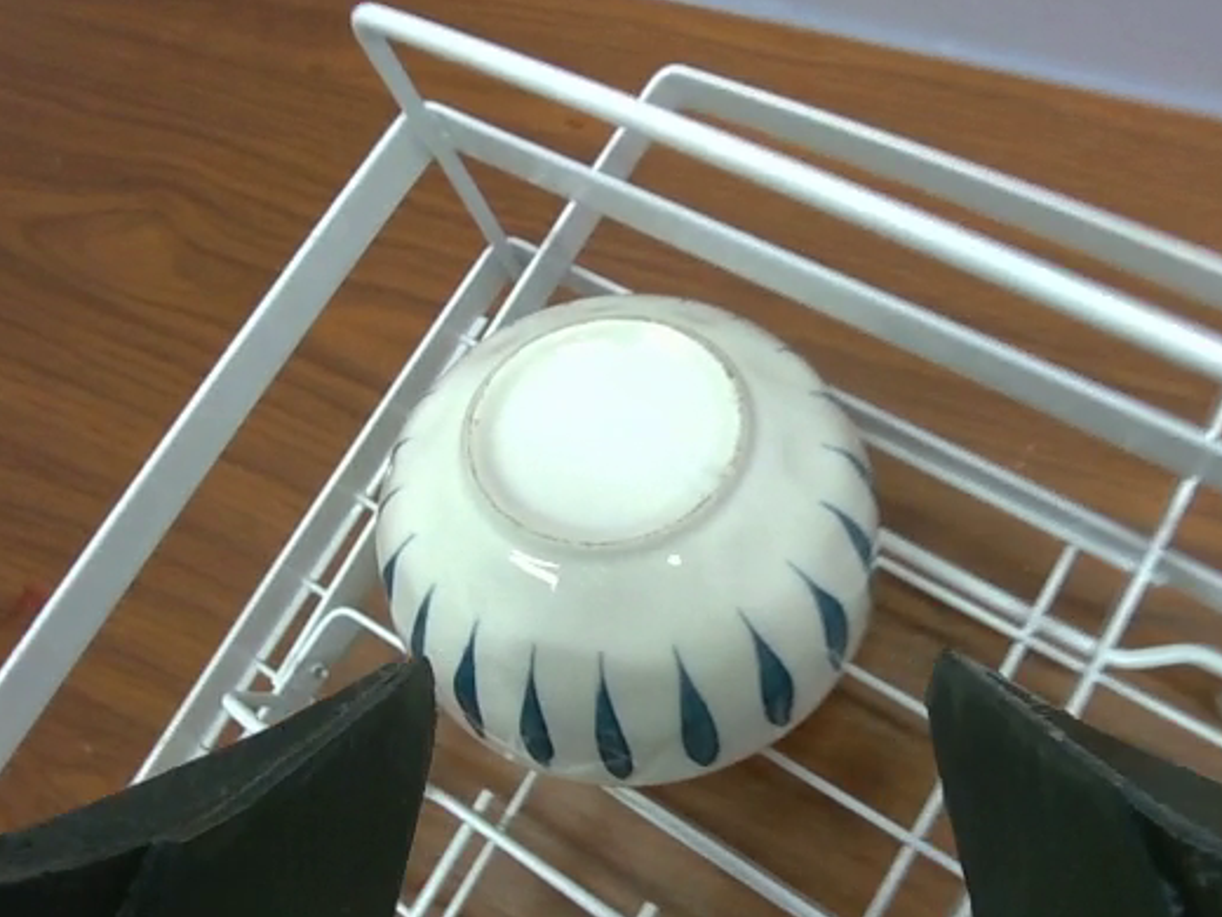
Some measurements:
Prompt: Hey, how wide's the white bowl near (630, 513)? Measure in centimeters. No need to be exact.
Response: 10cm

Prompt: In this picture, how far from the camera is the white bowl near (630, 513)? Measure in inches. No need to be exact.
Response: 7in

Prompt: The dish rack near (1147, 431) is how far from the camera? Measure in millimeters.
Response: 157mm

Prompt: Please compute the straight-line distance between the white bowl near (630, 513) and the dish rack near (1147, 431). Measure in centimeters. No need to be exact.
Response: 9cm

